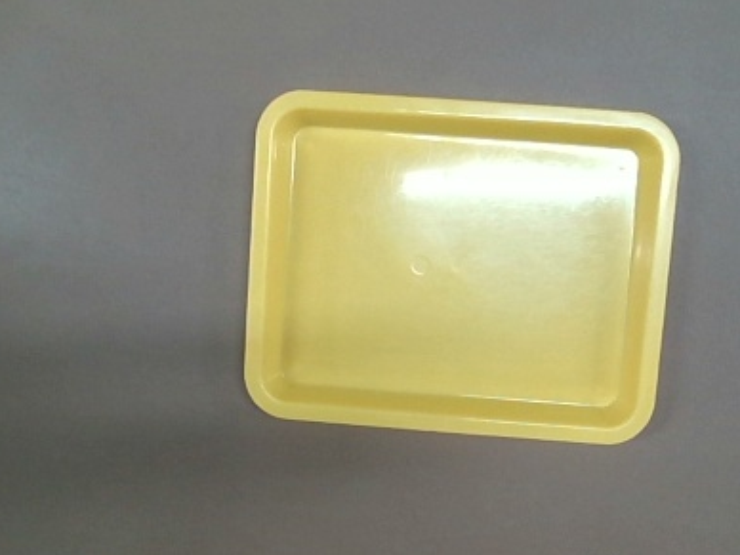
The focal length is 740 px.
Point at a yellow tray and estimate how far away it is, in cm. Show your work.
Pixel: (458, 256)
Edges: (253, 251), (665, 281)
Span in pixels = sqrt((665 - 253)^2 + (281 - 251)^2) = 413 px
Physical span ≈ 32.9 cm
Distance from the camera = focal length * physical span / span in pixels = 740 * 32.9 / 413 = 58.9 cm
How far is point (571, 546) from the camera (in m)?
0.627
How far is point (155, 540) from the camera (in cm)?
64.6
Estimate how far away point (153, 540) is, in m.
0.646
